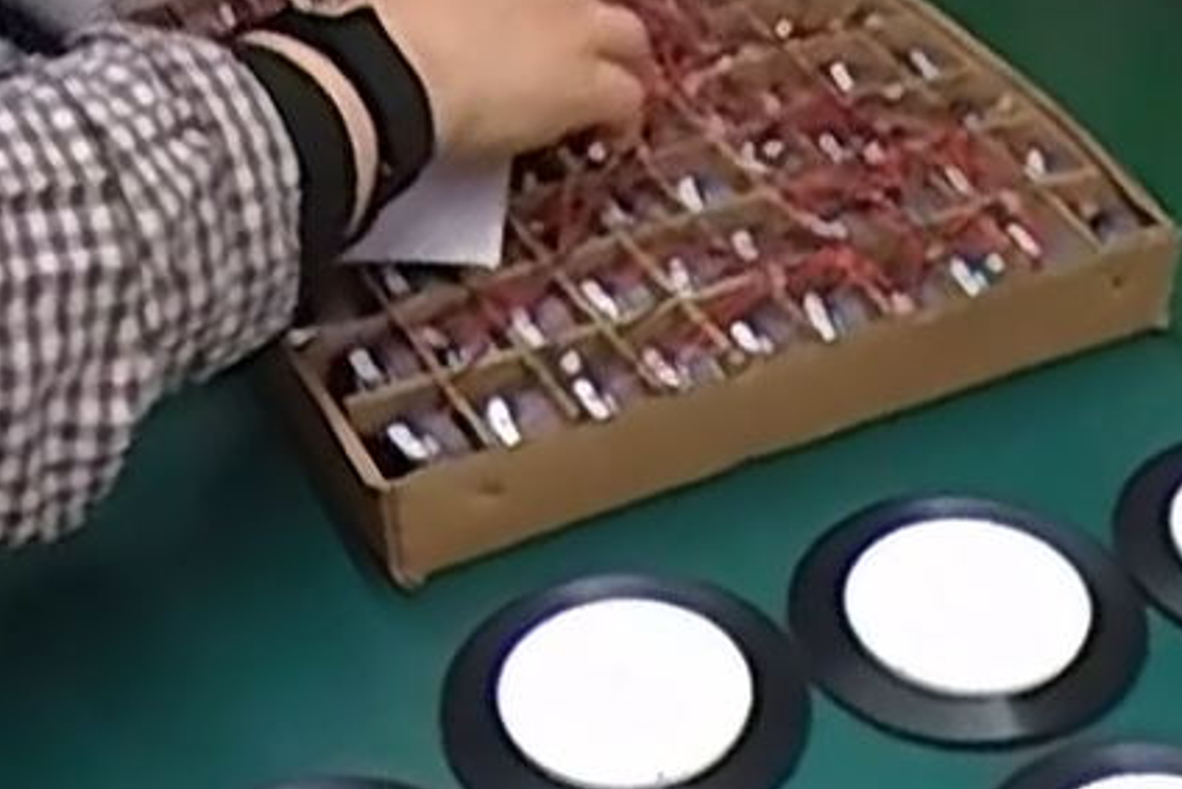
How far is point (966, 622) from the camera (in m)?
0.61
